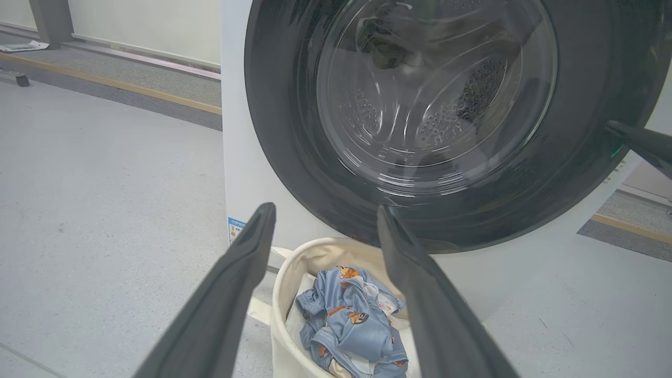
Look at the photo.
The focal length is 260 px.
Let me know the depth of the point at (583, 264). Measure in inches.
34.1 inches.
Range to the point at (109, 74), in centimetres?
122.1 centimetres.
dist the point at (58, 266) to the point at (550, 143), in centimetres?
94.8 centimetres.
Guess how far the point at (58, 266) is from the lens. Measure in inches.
21.6 inches.
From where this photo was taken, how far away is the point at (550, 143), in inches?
12.2 inches.
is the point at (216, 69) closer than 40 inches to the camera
Nope.
